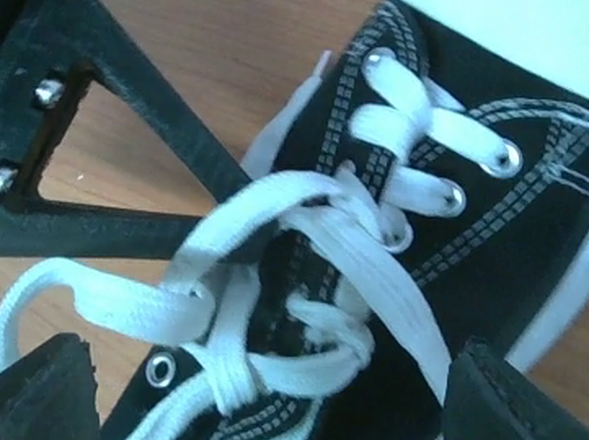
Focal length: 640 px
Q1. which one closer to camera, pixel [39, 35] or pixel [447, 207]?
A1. Pixel [39, 35].

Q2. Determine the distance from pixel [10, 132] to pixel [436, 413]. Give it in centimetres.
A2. 11.3 cm.

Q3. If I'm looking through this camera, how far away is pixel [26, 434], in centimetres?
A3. 8.0 cm.

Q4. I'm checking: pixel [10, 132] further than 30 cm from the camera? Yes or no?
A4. No.

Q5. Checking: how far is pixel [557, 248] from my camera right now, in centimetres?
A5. 15.4 cm.

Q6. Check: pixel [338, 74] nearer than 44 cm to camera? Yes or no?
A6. Yes.

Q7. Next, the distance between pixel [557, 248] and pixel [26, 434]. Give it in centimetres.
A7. 12.2 cm.

